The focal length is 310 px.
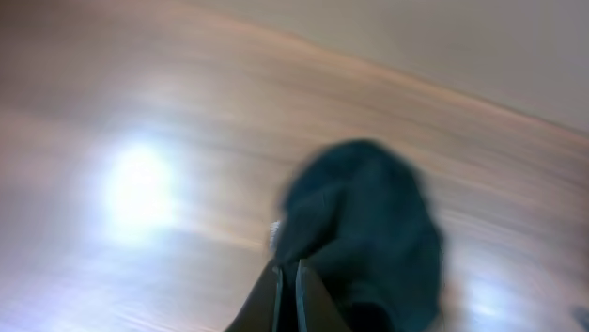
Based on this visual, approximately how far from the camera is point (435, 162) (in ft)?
1.785

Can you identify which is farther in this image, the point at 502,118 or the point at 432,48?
the point at 502,118

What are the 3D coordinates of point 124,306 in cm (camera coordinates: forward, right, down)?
(42.0, -23.7, 19.6)

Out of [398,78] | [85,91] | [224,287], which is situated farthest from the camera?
[398,78]

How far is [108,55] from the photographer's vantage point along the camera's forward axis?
51.1 cm

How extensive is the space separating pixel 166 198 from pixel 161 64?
0.234 metres

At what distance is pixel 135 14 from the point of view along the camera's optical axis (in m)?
0.538

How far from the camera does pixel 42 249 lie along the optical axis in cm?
42.3

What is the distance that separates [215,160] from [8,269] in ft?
1.034

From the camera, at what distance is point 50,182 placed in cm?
44.7

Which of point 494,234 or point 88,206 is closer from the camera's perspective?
point 88,206

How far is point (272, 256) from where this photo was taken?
46.4cm

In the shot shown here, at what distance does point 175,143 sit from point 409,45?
0.416 meters

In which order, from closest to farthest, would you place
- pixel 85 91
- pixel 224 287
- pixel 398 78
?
pixel 224 287, pixel 85 91, pixel 398 78

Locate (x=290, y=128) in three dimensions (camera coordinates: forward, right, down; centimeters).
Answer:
(52.3, -0.6, -6.4)

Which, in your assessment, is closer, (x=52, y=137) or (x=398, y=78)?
(x=52, y=137)

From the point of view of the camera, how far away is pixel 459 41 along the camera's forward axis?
46.8 cm

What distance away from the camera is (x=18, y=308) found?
0.402m

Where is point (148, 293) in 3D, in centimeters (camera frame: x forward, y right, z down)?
(42.8, -20.7, 18.1)

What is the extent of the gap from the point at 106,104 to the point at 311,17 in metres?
0.363

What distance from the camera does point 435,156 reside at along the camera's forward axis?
54.7cm

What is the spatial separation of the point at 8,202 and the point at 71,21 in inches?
12.43

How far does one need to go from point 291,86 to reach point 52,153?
1.295 feet
